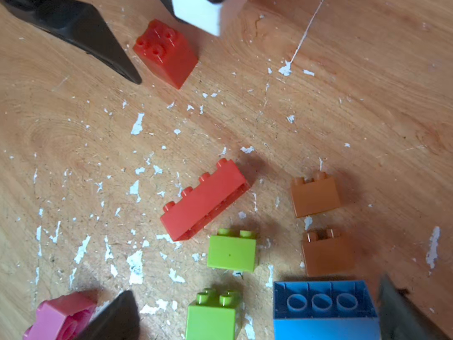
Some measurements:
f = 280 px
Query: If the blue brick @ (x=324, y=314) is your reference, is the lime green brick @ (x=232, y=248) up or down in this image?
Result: Up
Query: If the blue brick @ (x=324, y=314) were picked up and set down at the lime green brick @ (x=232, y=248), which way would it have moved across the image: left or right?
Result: Left
